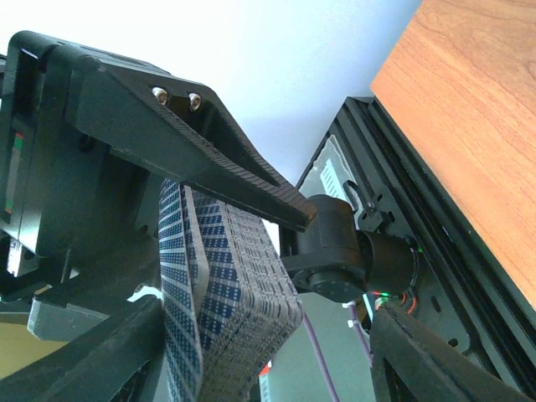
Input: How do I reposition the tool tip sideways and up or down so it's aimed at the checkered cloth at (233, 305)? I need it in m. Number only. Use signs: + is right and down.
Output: -0.007, -0.028
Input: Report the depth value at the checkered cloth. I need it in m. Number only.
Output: 0.061
